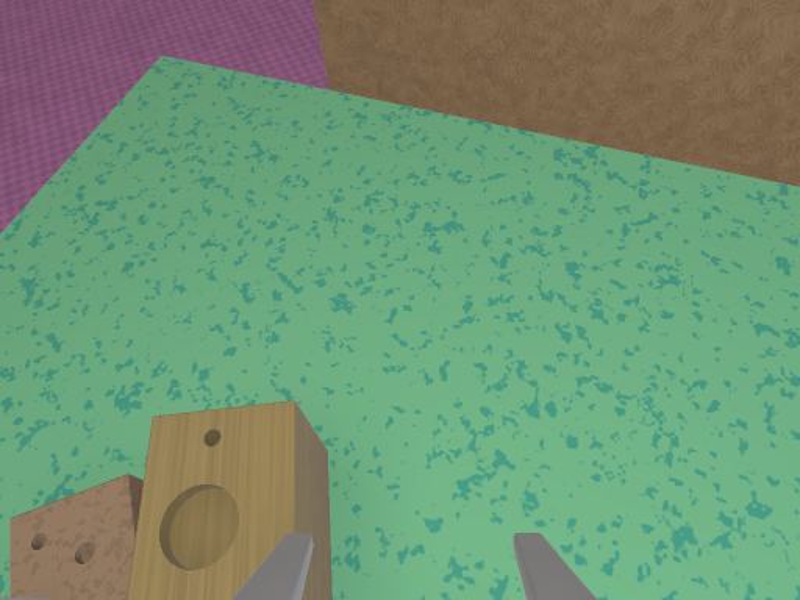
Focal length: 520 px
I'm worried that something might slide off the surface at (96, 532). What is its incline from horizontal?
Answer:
0°
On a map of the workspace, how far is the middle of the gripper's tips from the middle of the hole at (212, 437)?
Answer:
66 mm
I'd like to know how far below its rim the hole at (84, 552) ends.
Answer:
4 mm
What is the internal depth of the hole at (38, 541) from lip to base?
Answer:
7 mm
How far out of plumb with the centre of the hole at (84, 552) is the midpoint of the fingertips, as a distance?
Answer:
117 mm
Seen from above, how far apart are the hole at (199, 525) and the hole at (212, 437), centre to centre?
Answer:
24 mm
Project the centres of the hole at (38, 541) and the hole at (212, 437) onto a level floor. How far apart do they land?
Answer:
80 mm
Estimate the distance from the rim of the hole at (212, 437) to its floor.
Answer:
9 mm
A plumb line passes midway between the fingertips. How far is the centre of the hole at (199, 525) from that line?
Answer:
59 mm
